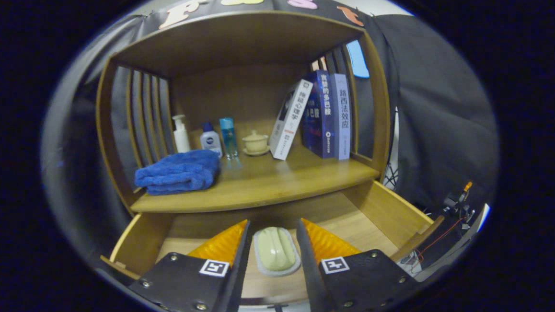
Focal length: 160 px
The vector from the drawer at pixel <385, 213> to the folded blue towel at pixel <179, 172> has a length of 415 millimeters.
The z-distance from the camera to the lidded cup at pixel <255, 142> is 447 millimeters.
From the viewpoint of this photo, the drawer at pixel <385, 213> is 237 millimeters away.
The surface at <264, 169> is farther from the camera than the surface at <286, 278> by 189 millimeters.
